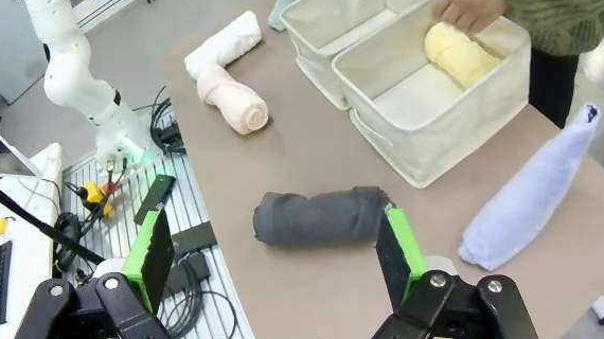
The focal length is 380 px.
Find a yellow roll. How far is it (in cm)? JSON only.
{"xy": [450, 49], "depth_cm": 63.2}
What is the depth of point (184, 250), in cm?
81.1
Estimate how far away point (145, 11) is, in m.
3.93
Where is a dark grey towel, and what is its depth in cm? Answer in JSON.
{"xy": [340, 216], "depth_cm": 51.1}
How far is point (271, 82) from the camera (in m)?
0.88
